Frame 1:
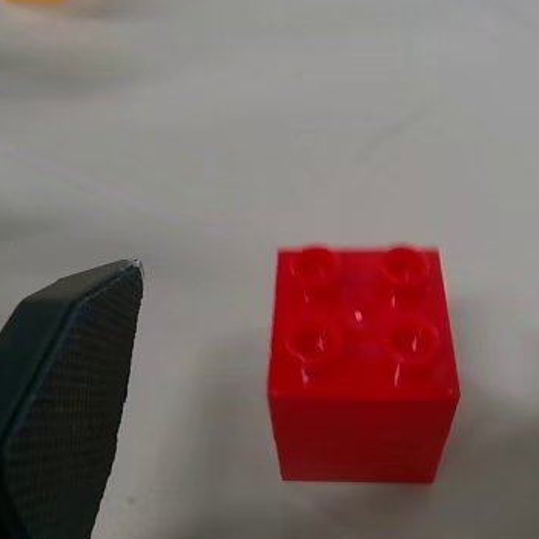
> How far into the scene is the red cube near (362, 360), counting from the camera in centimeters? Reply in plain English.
From the viewpoint of this photo, the red cube near (362, 360) is 9.9 centimetres away.
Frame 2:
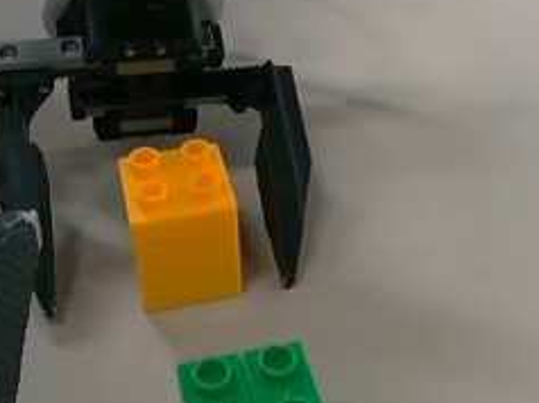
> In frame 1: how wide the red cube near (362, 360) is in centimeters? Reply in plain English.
A gripper closing on the red cube near (362, 360) needs an opening of about 3.0 centimetres.
